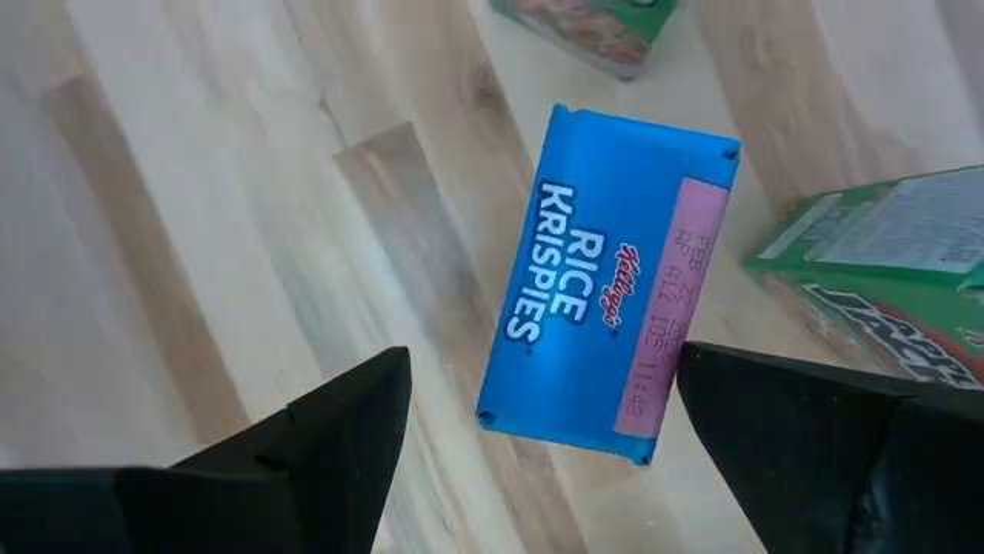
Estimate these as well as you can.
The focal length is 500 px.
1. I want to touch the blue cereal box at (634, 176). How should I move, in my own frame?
1.8 centimeters to the right, 4.1 centimeters up, 0.6 centimeters forward
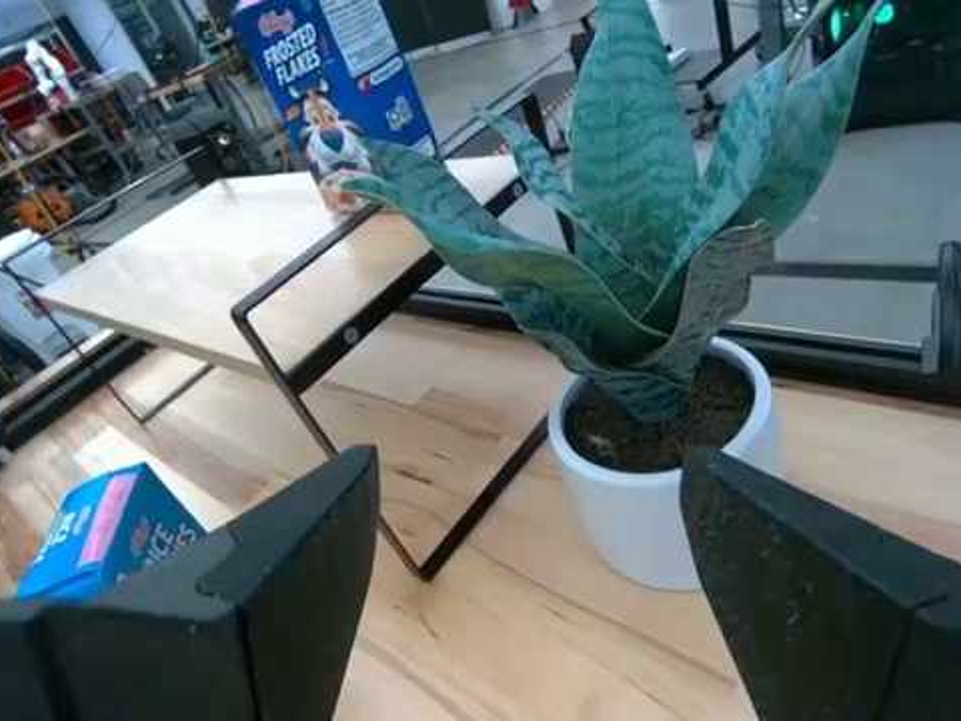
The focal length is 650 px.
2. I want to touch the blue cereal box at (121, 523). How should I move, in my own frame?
16.4 centimeters to the left, 10.8 centimeters down, 14.1 centimeters forward
